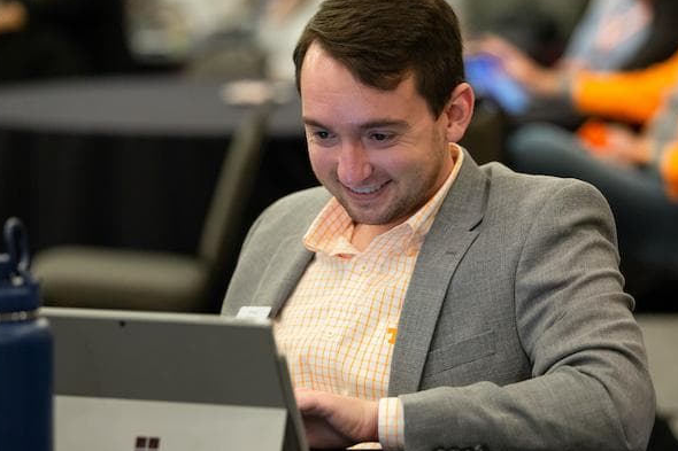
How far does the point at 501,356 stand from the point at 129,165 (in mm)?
5020

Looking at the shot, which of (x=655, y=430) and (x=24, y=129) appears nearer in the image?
(x=655, y=430)

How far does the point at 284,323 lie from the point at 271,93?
6.25m

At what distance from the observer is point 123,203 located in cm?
812

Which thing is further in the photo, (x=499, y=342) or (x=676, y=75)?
(x=676, y=75)

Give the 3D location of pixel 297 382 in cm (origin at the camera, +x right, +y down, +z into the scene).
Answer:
(-5, 20, 337)

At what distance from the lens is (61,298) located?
23.3ft

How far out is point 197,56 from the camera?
14.1m

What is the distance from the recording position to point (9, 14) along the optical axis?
46.2 feet

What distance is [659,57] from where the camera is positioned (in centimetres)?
951

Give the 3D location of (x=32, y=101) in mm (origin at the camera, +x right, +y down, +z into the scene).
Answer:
(-1127, -457, 9542)

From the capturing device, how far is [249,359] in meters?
2.56

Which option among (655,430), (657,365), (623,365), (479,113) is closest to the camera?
(623,365)

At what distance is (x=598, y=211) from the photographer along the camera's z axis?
3210 mm

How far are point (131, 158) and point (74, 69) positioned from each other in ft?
14.2

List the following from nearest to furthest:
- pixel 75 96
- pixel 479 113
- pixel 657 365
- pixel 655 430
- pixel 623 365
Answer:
pixel 623 365
pixel 655 430
pixel 479 113
pixel 657 365
pixel 75 96

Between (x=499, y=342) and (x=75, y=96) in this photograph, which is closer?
(x=499, y=342)

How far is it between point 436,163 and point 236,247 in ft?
12.7

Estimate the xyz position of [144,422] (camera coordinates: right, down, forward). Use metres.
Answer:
(-0.20, 0.20, 2.67)

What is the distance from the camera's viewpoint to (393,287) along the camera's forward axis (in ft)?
11.0

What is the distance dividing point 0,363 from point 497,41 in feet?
30.0

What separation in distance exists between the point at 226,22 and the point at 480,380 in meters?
12.9

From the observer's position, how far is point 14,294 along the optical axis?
2350 mm
